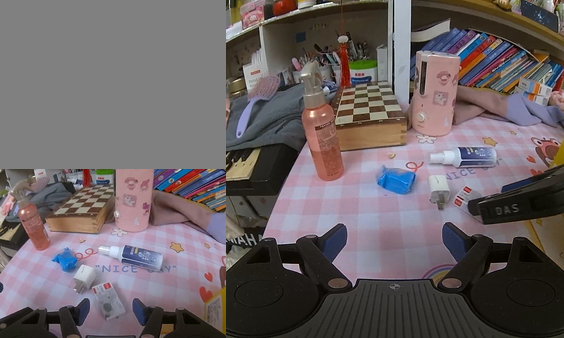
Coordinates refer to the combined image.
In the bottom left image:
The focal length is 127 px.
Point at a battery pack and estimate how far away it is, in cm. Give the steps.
Location: (108, 302)
Edges: (98, 304), (118, 296)
Size in the image = √((118 - 98)² + (304 - 296)²) = 22 px
True size ≈ 3.1 cm
Depth = focal length · true size / size in the image = 127 · 3.1 / 22 = 17.9 cm
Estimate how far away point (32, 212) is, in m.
0.203
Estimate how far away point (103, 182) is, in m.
0.427
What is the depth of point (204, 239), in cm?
28.2
